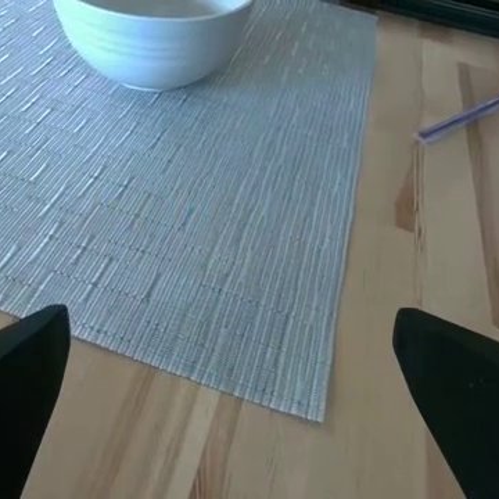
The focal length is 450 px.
The gripper should point straight at the white round ceramic bowl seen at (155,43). How far must it move in each in-plane direction in centimeters?
Answer: 4.0 cm left; 8.6 cm up
How far forward must the end effector still travel before its fingertips draw even with the white round ceramic bowl in centimeters?
Answer: 23.1 cm
